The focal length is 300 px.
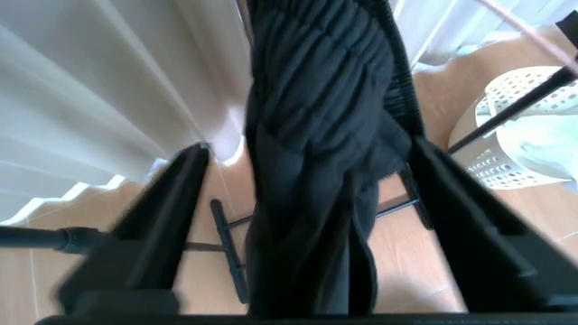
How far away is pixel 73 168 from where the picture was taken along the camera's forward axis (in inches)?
41.42

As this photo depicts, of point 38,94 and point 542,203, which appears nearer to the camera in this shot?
point 38,94

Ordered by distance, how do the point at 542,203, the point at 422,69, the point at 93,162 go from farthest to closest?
the point at 422,69
the point at 542,203
the point at 93,162

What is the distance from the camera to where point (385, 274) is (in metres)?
1.10

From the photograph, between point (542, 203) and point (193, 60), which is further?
point (542, 203)

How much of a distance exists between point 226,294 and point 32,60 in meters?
0.93

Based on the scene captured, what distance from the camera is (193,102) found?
888 millimetres

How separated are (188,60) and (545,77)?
117.0cm

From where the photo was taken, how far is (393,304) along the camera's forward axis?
1.07 metres

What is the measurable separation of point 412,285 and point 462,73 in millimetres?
975

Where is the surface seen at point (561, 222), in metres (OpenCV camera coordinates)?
(1.049, 0.229, 1.116)

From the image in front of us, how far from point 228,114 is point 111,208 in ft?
2.28

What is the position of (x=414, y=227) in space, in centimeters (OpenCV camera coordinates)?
(49.9, 25.2, 114.7)

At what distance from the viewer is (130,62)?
0.69 m

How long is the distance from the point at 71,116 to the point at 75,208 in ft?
2.24

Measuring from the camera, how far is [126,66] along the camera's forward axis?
692 mm

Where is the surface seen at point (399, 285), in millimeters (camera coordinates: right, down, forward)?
(419, 457, 1085)

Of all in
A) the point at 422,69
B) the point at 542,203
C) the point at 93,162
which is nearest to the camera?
the point at 93,162

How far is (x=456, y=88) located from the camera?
132.5 cm

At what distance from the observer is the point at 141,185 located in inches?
50.47

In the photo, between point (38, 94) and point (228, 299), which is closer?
point (38, 94)

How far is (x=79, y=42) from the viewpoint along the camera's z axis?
0.59 meters

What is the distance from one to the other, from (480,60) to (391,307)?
1.18 meters
